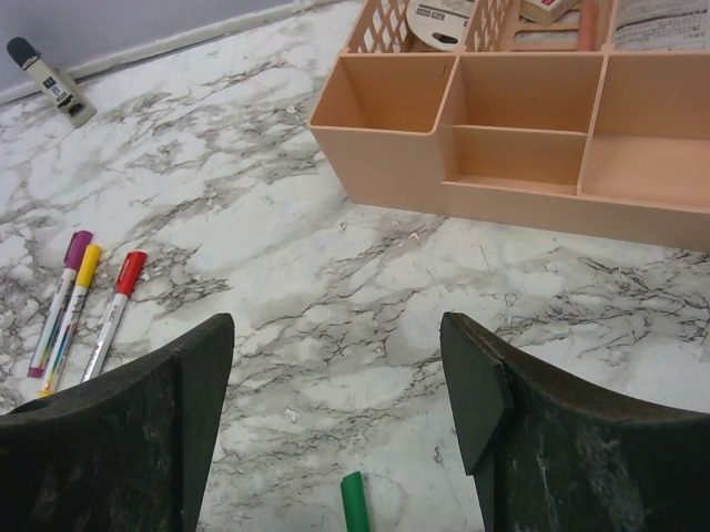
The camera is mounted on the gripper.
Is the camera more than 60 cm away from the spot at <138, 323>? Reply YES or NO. NO
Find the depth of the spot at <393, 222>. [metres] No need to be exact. Looks like 0.33 m.
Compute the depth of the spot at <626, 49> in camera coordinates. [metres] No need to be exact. 0.32 m or so.
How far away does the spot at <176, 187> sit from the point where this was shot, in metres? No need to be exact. I'd estimate 0.42 m.
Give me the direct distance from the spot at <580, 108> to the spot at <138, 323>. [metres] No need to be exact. It's about 0.36 m.
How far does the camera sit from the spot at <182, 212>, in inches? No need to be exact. I'd estimate 16 in.
